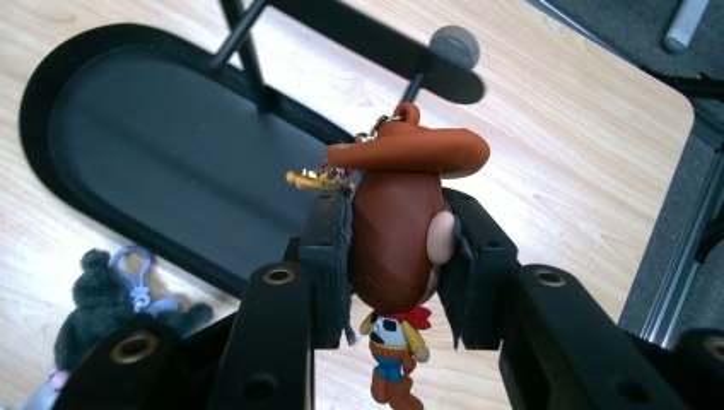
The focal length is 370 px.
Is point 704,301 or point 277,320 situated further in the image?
point 704,301

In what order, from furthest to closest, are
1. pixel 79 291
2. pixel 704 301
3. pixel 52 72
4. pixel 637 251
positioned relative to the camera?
1. pixel 704 301
2. pixel 637 251
3. pixel 52 72
4. pixel 79 291

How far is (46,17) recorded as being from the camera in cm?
30.9

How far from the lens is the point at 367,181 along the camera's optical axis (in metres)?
0.097

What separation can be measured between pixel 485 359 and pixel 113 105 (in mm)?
379

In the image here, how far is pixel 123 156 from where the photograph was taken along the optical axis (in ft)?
0.986

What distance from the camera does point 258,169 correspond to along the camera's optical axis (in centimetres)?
31.2

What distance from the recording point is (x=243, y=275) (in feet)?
0.992

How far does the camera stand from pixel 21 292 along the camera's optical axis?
0.284 metres

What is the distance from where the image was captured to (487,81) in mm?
348

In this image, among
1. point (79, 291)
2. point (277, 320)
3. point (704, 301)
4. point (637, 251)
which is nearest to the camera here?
point (277, 320)

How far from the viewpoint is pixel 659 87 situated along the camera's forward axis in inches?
14.64

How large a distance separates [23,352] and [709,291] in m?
1.467

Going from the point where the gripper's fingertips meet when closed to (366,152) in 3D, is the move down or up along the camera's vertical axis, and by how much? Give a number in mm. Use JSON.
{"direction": "up", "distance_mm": 19}

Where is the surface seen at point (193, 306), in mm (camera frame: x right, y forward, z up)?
(-122, 270, -74)

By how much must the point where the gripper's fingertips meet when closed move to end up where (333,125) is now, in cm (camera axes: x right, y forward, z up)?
(-3.1, 19.1, 7.1)

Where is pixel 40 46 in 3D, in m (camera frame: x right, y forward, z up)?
(-0.267, 0.306, 0.131)

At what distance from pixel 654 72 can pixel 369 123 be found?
1174 millimetres

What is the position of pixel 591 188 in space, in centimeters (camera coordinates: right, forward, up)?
(21.7, 34.8, 1.5)

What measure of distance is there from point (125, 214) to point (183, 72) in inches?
5.01

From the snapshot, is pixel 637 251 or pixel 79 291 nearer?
pixel 79 291

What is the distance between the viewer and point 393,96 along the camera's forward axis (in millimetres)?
336

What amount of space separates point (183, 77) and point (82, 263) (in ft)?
0.542

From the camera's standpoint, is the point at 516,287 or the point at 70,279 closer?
the point at 516,287

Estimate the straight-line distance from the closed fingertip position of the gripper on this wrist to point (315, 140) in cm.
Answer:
22.2

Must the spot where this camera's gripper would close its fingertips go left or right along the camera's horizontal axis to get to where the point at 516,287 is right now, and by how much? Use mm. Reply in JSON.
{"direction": "right", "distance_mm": 21}

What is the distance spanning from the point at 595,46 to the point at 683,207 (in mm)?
1003
